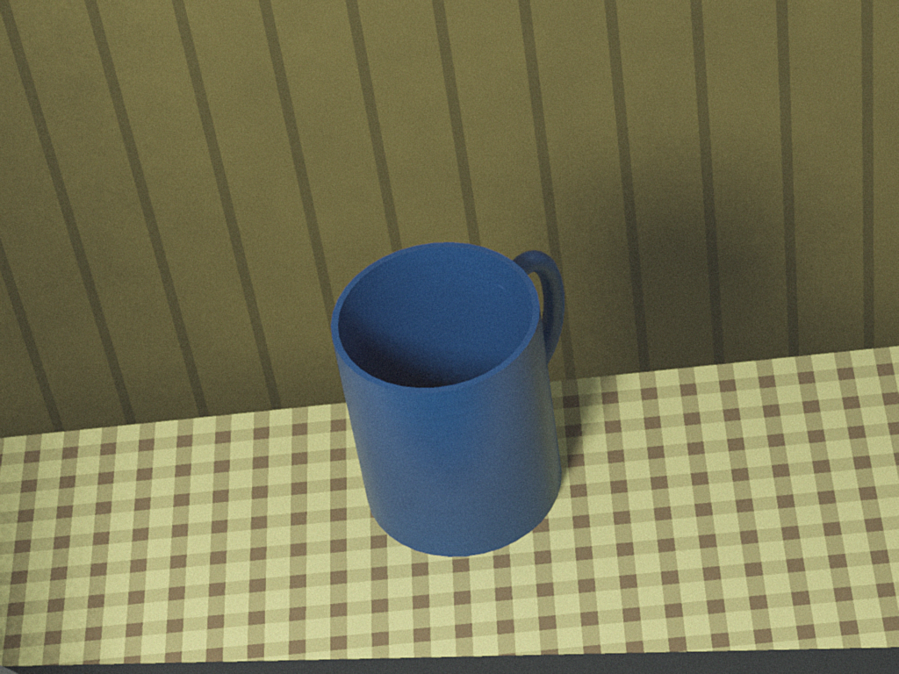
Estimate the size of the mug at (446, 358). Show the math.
Real span ≈ 14.2 cm
Endpoints: (443, 555), (448, 242)
Span in the image = sqrt((448 - 443)^2 + (555 - 242)^2) = 313 px
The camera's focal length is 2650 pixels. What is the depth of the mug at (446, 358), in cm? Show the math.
Depth = focal length * real span / span in the image = 2650 * 14.2 / 313 = 120.2 cm
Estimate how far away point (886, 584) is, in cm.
116.0
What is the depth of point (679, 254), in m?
1.659
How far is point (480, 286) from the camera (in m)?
1.193
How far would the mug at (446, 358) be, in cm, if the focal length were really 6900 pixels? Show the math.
Depth = focal length * real span / span in the image = 6900 * 14.2 / 313 = 313.0 cm
